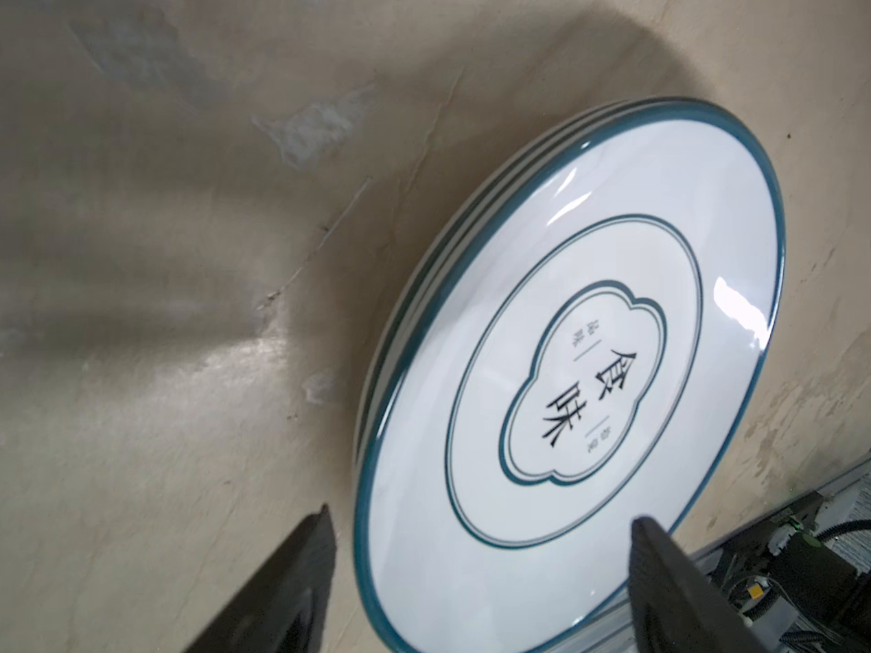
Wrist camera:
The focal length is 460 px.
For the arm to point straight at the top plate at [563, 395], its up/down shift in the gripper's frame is 0.026 metres down.
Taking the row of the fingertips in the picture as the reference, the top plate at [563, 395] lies above it.
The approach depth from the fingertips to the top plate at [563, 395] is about 0.075 metres.
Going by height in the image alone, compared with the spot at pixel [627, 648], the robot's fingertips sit higher.
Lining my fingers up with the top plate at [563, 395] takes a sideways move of 0.029 metres right.
